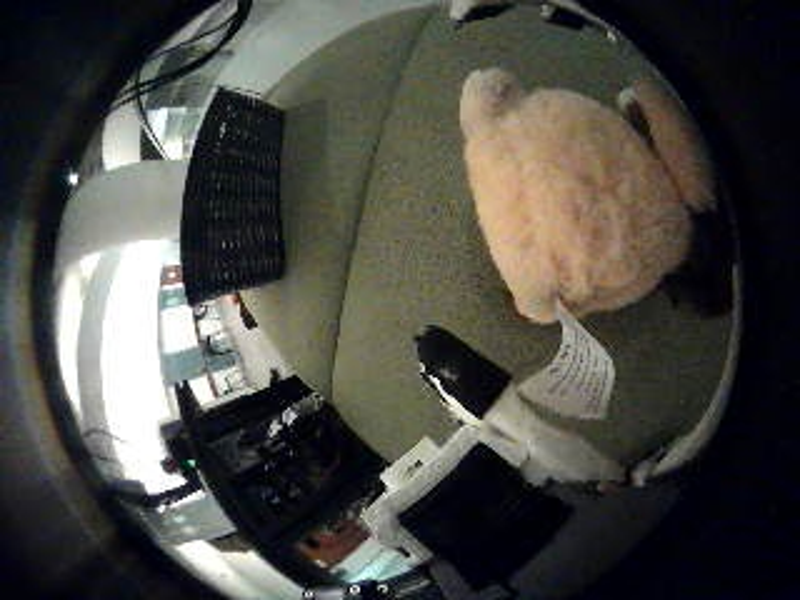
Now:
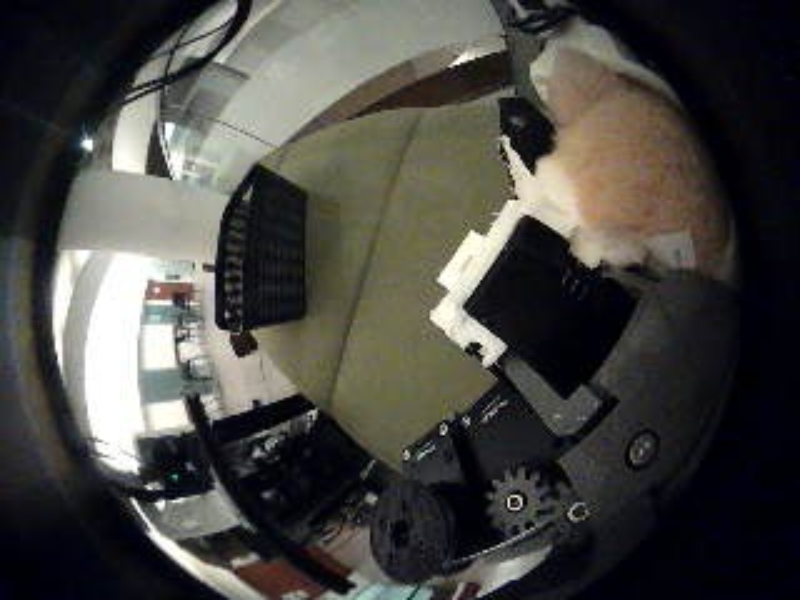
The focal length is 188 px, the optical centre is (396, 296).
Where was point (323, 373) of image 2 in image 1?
[316, 354]
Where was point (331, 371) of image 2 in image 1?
[324, 352]
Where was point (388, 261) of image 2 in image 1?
[405, 158]
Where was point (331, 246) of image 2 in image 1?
[313, 163]
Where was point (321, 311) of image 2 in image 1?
[303, 264]
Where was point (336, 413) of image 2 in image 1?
[337, 407]
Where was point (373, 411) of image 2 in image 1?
[387, 414]
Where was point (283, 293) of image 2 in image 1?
[246, 242]
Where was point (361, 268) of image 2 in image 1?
[357, 182]
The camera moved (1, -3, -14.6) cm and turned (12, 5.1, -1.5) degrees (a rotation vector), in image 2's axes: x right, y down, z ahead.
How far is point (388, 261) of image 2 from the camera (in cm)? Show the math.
In image 1: (405, 158)
Lens distortion: too large to triangulate
Depth by eye ≈ 31.1 cm
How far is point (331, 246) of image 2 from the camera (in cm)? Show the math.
In image 1: (313, 163)
Lens distortion: too large to triangulate
Depth by eye ≈ 37.3 cm
